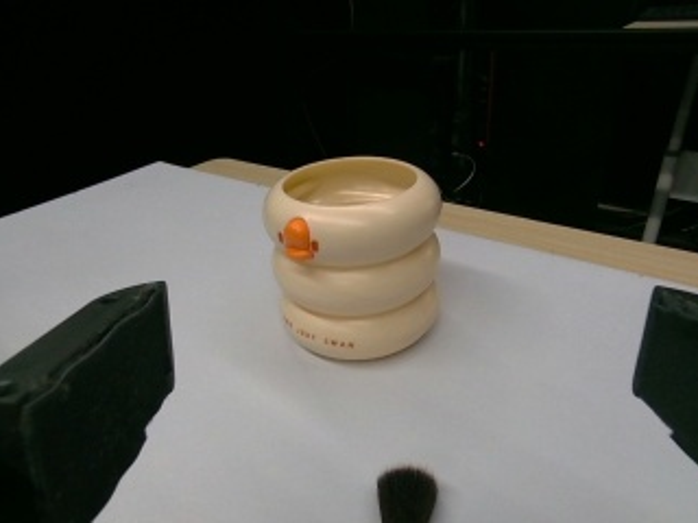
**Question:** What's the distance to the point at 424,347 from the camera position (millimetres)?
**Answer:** I'd say 287 mm.

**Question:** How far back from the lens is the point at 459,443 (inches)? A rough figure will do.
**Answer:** It's 9 in away.

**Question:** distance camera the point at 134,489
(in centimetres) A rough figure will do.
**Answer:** Estimated at 22 cm.

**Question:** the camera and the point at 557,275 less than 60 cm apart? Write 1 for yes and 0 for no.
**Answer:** 1

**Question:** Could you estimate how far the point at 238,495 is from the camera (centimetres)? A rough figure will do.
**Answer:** The depth is 21 cm.

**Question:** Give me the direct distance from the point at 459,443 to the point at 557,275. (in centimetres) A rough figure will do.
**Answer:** 17 cm

